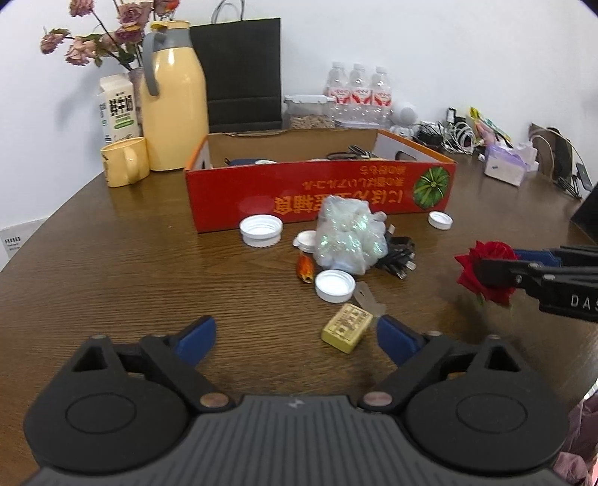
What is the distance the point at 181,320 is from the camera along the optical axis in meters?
0.187

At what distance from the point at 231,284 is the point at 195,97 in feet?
1.398

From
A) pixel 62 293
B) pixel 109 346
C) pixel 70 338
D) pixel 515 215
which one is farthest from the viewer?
pixel 515 215

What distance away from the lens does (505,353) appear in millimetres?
71

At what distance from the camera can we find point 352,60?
2.107ft

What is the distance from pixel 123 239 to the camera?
0.925 feet

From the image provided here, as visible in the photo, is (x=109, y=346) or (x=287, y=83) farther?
(x=287, y=83)

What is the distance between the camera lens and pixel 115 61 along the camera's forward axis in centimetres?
51.9

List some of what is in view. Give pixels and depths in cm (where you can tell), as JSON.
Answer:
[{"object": "bigger white lid", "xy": [260, 231], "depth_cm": 26.1}, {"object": "black paper bag", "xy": [239, 71], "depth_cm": 53.6}, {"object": "red cardboard box", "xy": [321, 194]}, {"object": "small yellow box", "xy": [347, 327], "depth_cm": 17.0}, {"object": "yellow jug", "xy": [173, 101], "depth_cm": 42.9}, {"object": "milk carton", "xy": [117, 108], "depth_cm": 46.5}]

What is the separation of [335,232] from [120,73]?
64.5cm

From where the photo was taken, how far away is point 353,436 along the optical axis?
0.047 meters

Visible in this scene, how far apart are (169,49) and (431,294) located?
0.570m

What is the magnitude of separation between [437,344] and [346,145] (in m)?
0.471

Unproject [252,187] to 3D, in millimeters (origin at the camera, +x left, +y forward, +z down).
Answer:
(45, 270, -62)

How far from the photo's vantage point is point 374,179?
294mm

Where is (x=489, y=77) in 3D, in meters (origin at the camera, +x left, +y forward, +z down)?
(-0.689, 0.677, -0.617)

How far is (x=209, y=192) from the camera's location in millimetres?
263

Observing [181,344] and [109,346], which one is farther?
[181,344]
